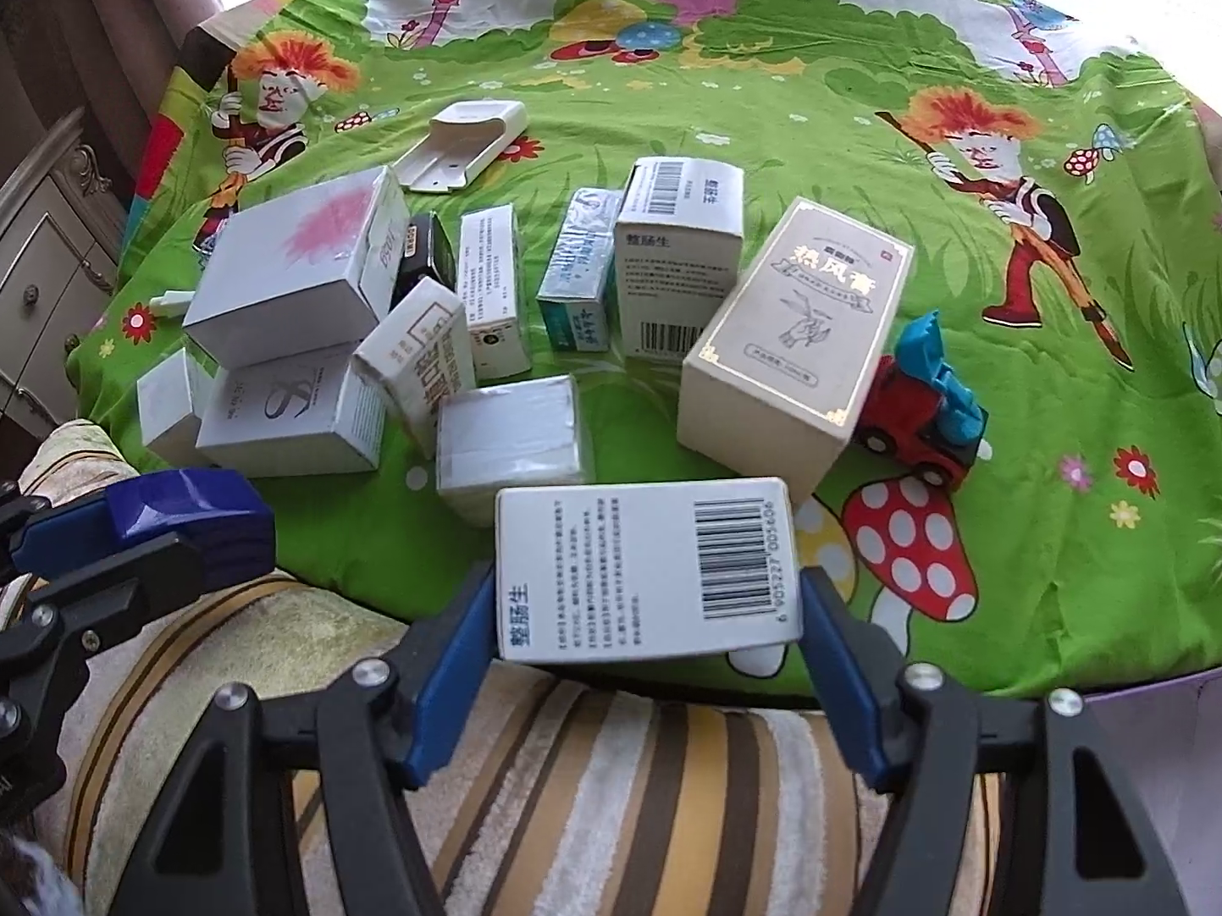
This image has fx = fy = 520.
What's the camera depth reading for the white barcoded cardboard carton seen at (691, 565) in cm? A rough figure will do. 11 cm.
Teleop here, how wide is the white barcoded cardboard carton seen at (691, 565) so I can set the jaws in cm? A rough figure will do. 4 cm.
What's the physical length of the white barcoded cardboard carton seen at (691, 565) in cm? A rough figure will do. 7 cm.
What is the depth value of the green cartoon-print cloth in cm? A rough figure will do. 37 cm.
